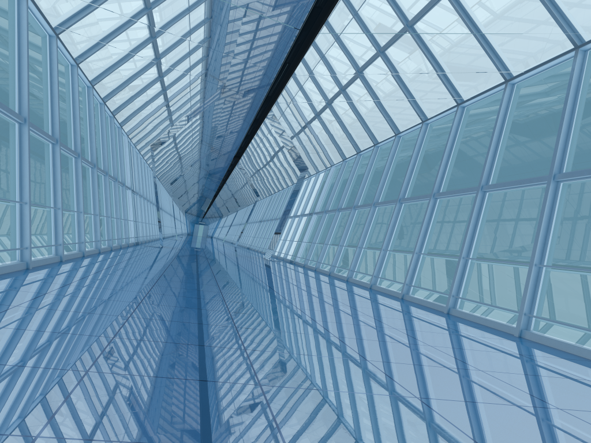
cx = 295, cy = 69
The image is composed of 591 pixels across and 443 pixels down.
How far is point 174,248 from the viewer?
21.6 metres

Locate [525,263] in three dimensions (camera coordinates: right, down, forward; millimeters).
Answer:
(3355, 2840, 7129)

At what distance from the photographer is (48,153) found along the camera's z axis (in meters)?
23.7

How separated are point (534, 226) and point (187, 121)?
33.3m

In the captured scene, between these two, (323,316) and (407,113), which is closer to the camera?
(323,316)

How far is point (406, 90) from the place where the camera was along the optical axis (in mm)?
10199

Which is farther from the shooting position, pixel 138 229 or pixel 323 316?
pixel 138 229

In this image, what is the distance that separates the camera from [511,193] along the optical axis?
124 ft

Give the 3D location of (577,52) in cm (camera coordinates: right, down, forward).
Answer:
(473, -29, 820)

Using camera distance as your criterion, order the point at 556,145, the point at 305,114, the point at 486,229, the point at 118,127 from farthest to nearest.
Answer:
the point at 486,229, the point at 118,127, the point at 305,114, the point at 556,145

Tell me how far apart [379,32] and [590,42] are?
382 cm

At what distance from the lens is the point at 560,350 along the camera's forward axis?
5.77 m

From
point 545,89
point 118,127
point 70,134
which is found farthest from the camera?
point 545,89

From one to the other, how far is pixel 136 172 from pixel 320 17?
17868 millimetres

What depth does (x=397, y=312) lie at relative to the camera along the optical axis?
7.61m

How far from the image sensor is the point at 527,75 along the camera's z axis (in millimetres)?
9592

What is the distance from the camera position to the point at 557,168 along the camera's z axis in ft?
24.5

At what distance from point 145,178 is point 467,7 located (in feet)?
61.9

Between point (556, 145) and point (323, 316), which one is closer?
point (323, 316)

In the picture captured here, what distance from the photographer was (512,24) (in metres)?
6.93

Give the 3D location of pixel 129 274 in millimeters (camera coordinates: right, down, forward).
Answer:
(-2844, 3525, 8377)

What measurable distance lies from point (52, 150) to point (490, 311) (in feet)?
109

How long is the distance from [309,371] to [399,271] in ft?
93.6
